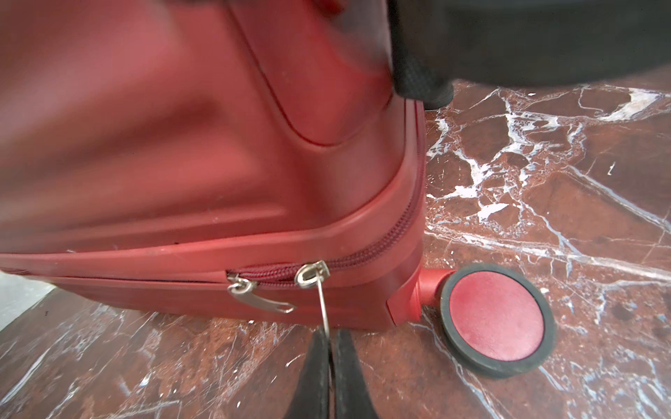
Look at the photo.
The camera is separated from the spot at pixel (293,24) by 5.0 cm.
The camera is separated from the spot at pixel (129,387) by 24.4 cm.
The camera is separated from the spot at pixel (485,195) by 24.2 cm.
The camera is separated from the spot at pixel (290,194) by 7.8 cm.
